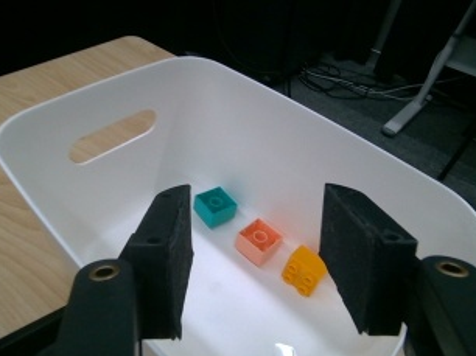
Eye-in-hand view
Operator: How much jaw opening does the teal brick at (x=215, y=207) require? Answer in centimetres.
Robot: 3.4 cm
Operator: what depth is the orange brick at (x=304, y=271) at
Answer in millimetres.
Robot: 284 mm
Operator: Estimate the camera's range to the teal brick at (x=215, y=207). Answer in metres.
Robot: 0.330 m
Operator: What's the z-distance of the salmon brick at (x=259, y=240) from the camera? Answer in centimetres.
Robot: 31.4 cm
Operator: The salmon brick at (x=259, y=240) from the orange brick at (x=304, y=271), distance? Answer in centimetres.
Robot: 5.1 cm
